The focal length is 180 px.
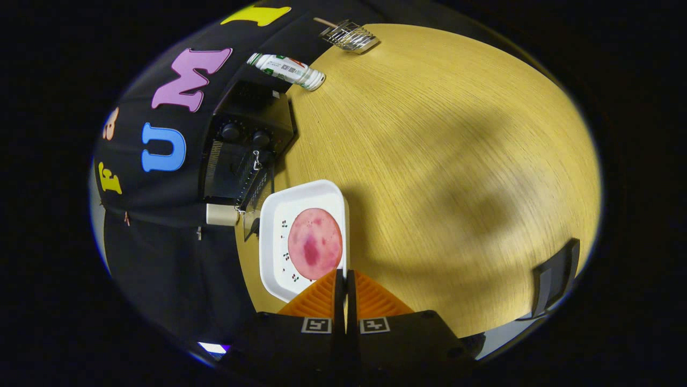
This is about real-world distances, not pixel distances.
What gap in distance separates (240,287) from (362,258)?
2.792 ft

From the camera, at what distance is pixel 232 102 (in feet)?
0.79

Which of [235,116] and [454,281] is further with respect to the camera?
[235,116]

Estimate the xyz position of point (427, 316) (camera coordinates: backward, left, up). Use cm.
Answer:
(-6.1, -3.9, -6.5)

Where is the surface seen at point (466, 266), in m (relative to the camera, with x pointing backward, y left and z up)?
(-0.132, -0.116, -0.074)

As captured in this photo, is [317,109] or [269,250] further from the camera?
[317,109]

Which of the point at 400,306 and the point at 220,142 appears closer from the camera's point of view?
the point at 400,306

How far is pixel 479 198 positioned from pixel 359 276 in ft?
0.44

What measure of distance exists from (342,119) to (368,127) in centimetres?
6.3

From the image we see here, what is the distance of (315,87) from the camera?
12.51 inches

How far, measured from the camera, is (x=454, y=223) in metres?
0.15

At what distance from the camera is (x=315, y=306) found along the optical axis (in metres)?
0.09

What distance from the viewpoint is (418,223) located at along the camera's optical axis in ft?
0.57

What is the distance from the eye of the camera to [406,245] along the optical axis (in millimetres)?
183

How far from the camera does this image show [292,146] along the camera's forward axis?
14.40 inches

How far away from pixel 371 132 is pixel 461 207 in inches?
6.07

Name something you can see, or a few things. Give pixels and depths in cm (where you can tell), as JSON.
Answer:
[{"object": "small metal wire basket", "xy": [349, 36]}, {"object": "white tray", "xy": [273, 215], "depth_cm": 25.1}, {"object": "green label", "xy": [286, 70]}, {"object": "pale cylindrical handle", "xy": [221, 214], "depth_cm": 61.9}, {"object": "toaster oven", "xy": [244, 145], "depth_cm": 29.8}]

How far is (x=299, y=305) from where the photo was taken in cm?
8.7
